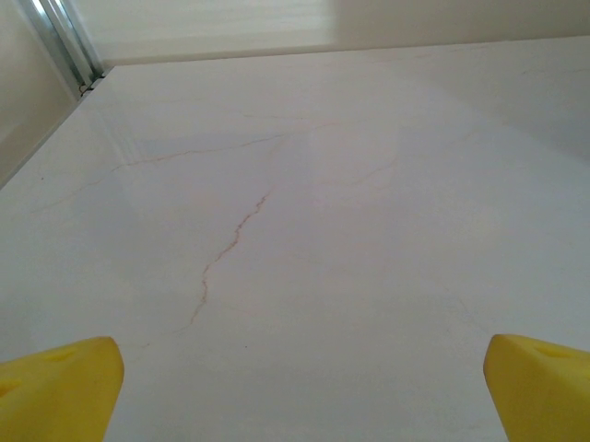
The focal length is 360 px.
**Question:** what is distance of the spot at (9,349) to the camera
Measure in centimeters.
**Answer:** 17.9

**Question:** Tell me: the spot at (560,355) or the spot at (513,83), which is nearer the camera?
**Answer:** spot at (560,355)

**Question:** Which is at a greater distance from the camera, the spot at (467,289) or the spot at (194,129)?
**Answer:** spot at (194,129)

